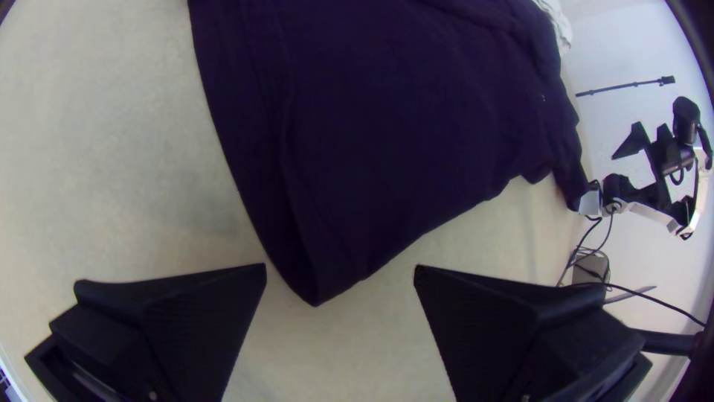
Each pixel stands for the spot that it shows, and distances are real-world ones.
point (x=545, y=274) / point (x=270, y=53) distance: 438 millimeters.
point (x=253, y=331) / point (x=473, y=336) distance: 115 millimeters.
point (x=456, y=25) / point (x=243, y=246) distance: 286 millimeters.
